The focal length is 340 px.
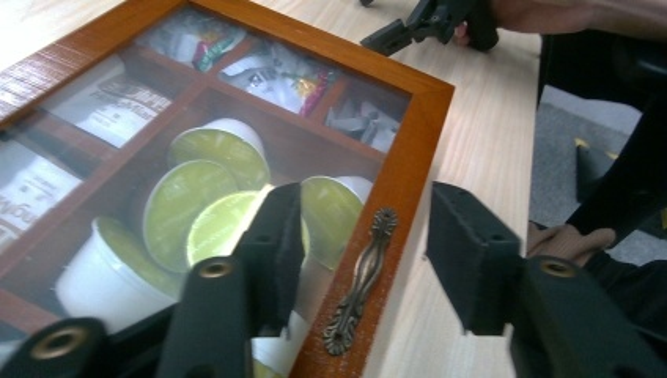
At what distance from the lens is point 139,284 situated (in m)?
0.118

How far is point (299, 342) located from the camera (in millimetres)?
95

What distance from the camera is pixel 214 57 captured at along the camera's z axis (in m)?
0.204

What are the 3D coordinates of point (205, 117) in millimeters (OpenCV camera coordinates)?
(-67, -38, 179)

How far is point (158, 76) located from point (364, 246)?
148 millimetres

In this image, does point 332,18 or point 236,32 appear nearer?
point 236,32

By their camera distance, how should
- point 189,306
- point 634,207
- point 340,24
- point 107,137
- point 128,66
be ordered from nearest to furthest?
point 189,306, point 107,137, point 128,66, point 340,24, point 634,207

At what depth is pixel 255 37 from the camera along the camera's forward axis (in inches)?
8.72

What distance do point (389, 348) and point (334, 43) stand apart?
186mm

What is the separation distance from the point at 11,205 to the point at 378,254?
0.492 ft

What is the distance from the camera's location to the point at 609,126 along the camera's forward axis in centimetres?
154.1

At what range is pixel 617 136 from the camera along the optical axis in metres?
1.529

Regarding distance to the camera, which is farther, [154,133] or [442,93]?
[442,93]

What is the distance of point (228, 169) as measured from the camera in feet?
0.546

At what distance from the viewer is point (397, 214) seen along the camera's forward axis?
0.150 m

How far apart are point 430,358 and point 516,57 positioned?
0.336m

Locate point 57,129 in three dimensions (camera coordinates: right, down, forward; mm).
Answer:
(-130, -28, 159)
